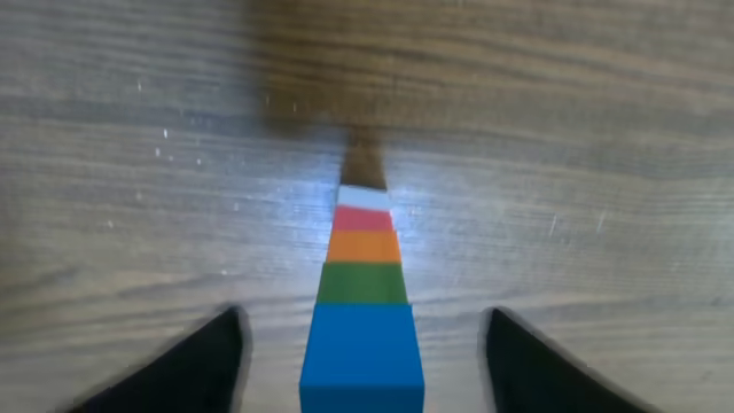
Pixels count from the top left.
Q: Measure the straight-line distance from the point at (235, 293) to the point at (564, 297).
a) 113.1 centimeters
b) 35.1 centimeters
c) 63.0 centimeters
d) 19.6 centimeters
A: d)
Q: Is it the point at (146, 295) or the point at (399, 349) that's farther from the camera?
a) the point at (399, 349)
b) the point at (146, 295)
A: b)
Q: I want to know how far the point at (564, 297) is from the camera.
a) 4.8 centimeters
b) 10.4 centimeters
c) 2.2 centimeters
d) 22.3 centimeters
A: d)
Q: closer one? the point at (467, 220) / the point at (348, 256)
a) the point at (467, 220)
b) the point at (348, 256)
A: b)
